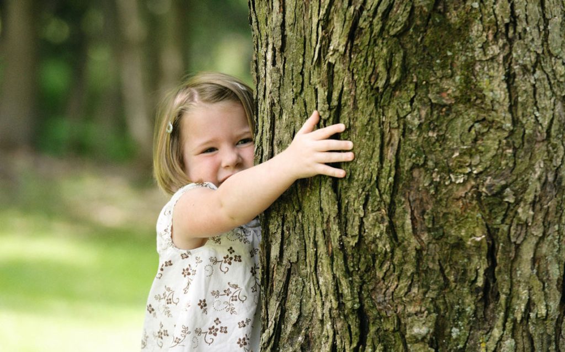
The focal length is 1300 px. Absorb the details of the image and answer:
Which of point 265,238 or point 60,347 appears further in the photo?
point 60,347

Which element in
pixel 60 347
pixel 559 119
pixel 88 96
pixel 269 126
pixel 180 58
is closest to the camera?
pixel 559 119

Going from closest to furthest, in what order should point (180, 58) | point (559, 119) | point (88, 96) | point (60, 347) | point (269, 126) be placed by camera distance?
point (559, 119) < point (269, 126) < point (60, 347) < point (180, 58) < point (88, 96)

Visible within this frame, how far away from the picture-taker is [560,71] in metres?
3.59

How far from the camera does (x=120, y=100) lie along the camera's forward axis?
47812 millimetres

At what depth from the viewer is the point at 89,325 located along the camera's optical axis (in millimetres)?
12977

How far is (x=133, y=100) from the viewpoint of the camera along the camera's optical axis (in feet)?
100

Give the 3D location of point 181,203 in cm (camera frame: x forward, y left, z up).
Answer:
(495, 39, -10)

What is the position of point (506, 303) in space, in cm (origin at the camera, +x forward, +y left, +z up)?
(371, -64, -36)

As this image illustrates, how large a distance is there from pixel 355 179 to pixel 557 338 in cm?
76

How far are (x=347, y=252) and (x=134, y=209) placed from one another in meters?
21.3

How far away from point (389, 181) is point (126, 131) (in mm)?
40372

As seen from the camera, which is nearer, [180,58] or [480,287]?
[480,287]

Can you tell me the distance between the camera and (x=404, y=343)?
3904mm

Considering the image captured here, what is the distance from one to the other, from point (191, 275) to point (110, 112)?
140 feet

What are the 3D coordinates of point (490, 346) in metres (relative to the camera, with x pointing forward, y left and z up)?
(3.73, -0.60, -0.49)

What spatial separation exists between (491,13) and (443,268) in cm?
76

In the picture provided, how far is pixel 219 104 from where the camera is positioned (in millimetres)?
5277

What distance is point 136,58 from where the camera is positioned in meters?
30.3

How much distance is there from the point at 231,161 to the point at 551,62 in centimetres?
183

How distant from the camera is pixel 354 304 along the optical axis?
402 centimetres

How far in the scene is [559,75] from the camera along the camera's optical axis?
141 inches
